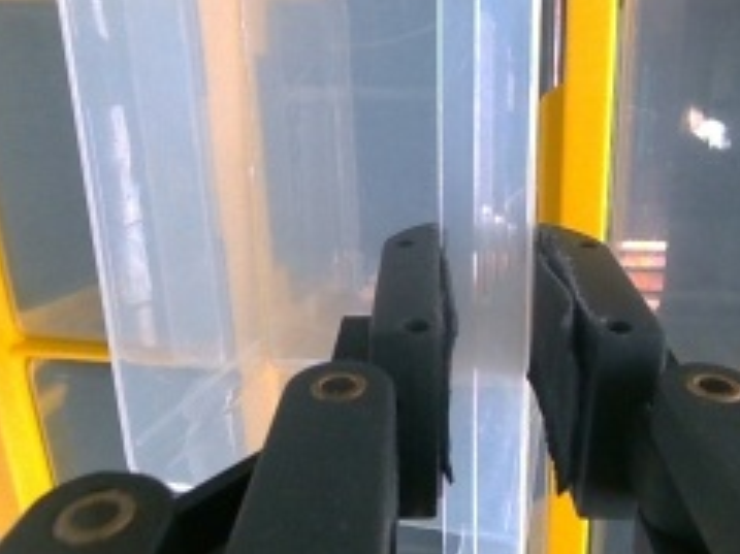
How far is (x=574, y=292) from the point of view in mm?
86

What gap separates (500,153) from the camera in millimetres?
96

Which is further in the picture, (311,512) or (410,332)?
(410,332)

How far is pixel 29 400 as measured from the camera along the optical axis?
24.1 centimetres

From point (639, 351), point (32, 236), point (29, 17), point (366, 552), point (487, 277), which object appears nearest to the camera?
point (366, 552)

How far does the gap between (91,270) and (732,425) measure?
0.199m

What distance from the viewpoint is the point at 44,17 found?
19.8cm

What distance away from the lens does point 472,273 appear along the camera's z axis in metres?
0.102

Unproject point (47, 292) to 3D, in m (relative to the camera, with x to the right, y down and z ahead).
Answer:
(-0.103, 0.005, 0.227)

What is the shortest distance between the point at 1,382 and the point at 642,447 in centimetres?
21.8

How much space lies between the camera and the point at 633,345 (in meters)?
0.074

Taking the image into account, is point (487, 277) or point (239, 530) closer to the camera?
point (239, 530)

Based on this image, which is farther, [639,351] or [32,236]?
[32,236]

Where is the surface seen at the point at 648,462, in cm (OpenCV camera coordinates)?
(3.1, 2.1, 7.3)

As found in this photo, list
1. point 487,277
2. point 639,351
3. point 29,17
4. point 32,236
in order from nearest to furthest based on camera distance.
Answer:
point 639,351
point 487,277
point 29,17
point 32,236

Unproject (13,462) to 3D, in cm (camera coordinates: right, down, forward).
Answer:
(-11.9, 6.3, 23.9)

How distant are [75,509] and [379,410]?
0.028m

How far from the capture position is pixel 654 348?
0.244ft

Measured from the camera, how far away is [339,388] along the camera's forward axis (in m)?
0.075

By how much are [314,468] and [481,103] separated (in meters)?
0.058

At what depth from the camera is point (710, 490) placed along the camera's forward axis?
0.188 ft

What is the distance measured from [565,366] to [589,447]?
0.011 metres
